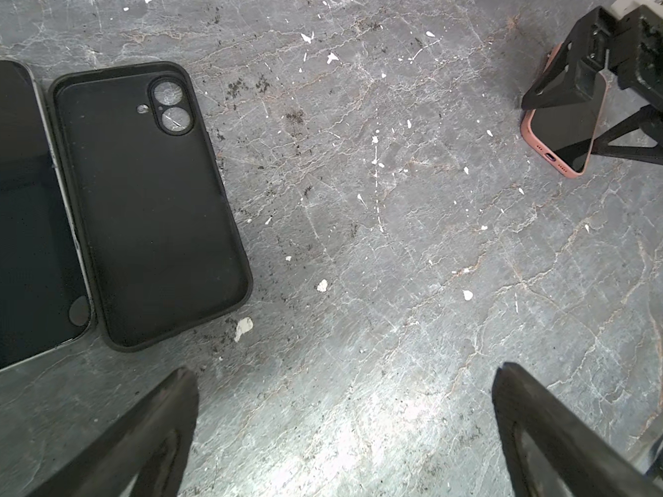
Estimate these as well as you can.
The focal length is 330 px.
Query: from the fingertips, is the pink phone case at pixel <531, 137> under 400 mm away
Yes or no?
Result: Yes
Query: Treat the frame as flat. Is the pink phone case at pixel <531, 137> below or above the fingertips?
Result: Above
